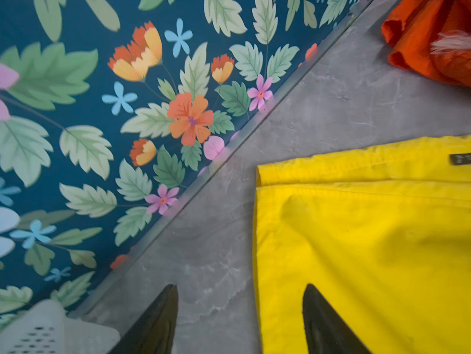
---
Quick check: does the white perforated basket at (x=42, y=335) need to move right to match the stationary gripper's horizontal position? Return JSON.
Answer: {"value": true}
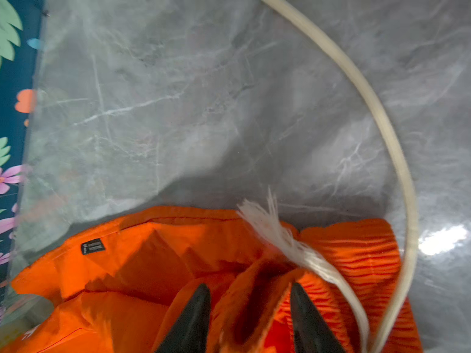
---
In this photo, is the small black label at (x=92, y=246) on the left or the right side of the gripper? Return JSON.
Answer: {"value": "left"}
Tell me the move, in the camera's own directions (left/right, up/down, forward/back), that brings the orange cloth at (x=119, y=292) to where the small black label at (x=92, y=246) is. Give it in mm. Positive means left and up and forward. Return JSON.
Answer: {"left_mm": 29, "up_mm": 50, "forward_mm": -2}
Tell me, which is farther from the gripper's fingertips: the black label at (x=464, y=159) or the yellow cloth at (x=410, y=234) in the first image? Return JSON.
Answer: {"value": "black label"}
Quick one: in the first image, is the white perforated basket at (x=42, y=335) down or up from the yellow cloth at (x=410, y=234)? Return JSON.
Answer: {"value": "down"}
